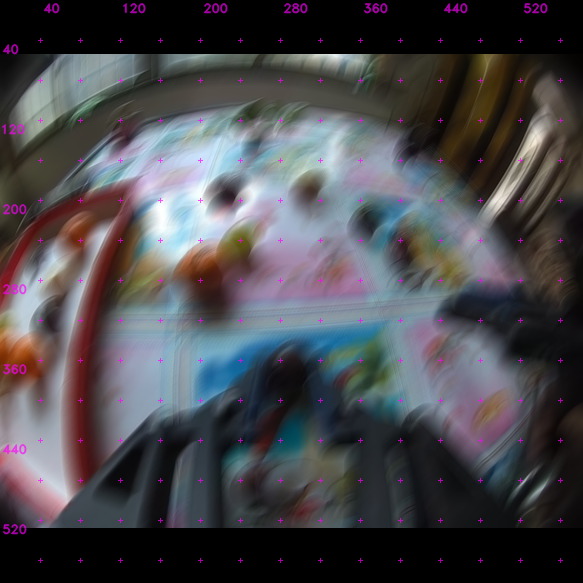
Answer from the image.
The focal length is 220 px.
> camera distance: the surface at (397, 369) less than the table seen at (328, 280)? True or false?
True.
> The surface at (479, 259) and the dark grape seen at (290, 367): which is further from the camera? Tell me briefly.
Looks like the surface at (479, 259).
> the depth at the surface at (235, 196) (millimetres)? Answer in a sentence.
Its depth is about 190 millimeters.
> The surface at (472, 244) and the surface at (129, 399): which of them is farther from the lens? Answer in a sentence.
The surface at (472, 244) sits farther back.
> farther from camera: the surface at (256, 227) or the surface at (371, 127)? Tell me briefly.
Probably the surface at (371, 127).
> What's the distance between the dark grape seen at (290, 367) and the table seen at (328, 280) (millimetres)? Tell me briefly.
Looks like 78 millimeters.
